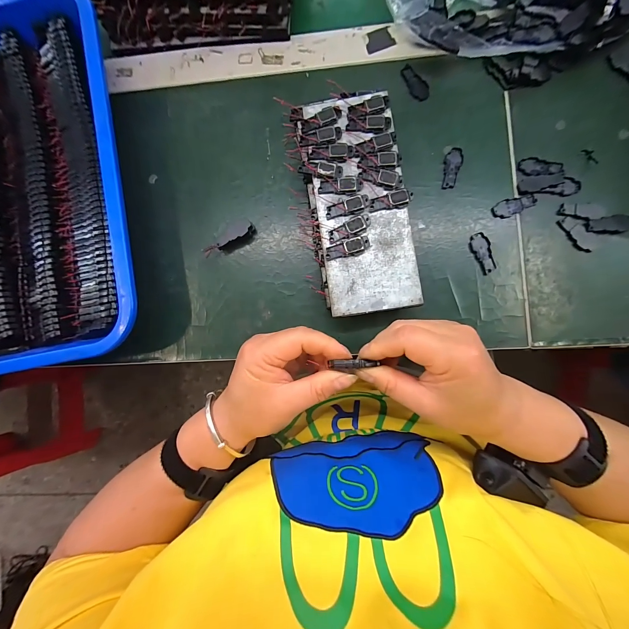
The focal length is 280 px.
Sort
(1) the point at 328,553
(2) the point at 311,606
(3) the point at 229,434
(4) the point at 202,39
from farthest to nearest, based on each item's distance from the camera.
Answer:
(4) the point at 202,39 > (3) the point at 229,434 > (1) the point at 328,553 > (2) the point at 311,606

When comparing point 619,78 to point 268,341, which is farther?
point 619,78

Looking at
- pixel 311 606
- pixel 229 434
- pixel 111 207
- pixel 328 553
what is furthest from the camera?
pixel 111 207

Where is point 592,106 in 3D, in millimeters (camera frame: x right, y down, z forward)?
(263, -197, 267)

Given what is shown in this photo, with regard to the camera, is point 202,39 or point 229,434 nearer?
point 229,434

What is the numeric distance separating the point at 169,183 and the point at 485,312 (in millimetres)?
345

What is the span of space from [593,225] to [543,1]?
0.730ft

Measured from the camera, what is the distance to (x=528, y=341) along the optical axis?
0.262m

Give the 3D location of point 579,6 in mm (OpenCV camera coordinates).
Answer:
(243, -283, 259)

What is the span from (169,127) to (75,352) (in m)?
0.246

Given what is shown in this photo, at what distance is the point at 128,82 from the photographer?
1.018 ft

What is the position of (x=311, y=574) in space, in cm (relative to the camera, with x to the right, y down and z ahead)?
(-0.2, 15.8, 17.2)

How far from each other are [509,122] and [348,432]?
0.342 m

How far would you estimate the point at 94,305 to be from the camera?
10.25 inches

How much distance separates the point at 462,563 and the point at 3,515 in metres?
1.822

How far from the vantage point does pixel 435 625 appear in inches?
5.90

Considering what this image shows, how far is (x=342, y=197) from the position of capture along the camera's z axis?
252 mm

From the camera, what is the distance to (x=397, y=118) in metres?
0.284

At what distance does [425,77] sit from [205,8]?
22.7 centimetres

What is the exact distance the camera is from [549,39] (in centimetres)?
26.7

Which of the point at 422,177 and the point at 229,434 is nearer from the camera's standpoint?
the point at 229,434

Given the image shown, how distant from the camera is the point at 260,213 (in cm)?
28.8

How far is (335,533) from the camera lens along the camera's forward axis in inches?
7.46
